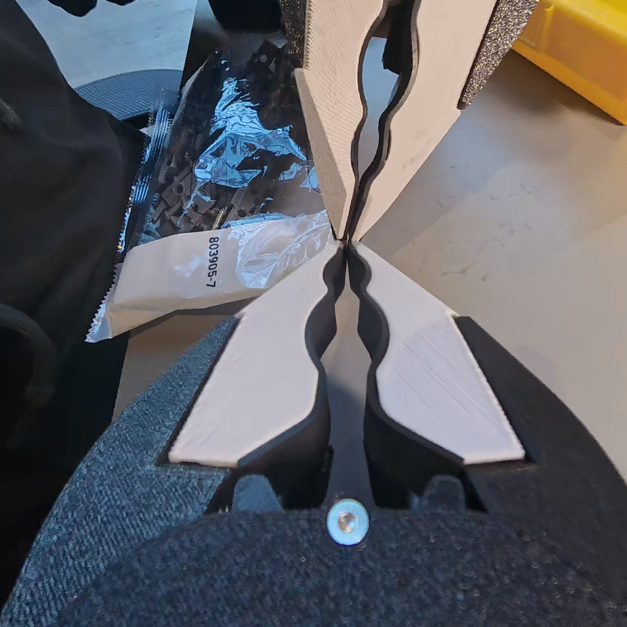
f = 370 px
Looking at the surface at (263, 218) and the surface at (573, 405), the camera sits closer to the surface at (573, 405).
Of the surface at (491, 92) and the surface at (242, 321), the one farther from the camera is the surface at (491, 92).
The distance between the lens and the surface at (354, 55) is 114 mm.
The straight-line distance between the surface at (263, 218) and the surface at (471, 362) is 155 mm.
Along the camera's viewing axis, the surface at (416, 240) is 188 mm out.
